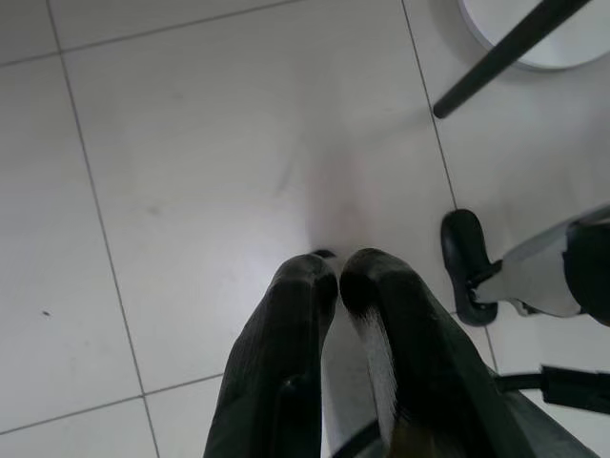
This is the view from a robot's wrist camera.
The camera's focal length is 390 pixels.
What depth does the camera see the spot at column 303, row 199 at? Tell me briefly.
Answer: I'd estimate 65.6 centimetres.
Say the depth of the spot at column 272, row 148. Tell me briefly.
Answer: It's about 65.6 centimetres away.
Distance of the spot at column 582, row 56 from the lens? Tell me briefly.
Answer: Approximately 64.2 centimetres.
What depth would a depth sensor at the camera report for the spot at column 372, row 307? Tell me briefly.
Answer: Its depth is about 7.7 centimetres.
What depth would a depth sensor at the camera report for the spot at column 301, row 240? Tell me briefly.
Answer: Looks like 65.4 centimetres.
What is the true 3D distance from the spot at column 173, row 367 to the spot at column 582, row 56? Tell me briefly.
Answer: They're about 85.8 centimetres apart.
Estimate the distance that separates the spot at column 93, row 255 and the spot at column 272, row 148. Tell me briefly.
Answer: About 35.0 centimetres.
